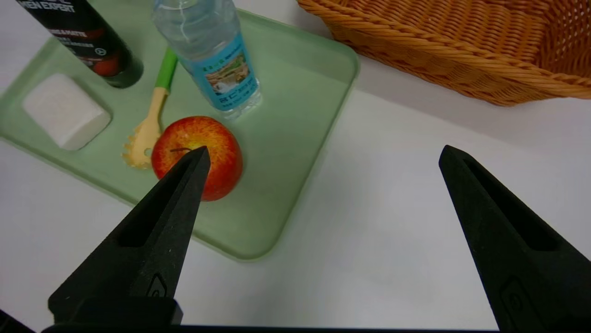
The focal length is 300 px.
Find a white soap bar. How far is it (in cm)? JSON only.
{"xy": [60, 107], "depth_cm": 32.7}
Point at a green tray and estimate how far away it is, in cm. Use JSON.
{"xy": [306, 66], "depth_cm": 35.7}
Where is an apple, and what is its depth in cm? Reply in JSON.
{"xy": [194, 132], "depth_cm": 26.2}
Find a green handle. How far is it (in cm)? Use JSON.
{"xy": [167, 59], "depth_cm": 35.8}
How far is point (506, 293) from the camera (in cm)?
7.7
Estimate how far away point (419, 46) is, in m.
0.260
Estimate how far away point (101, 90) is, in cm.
36.4
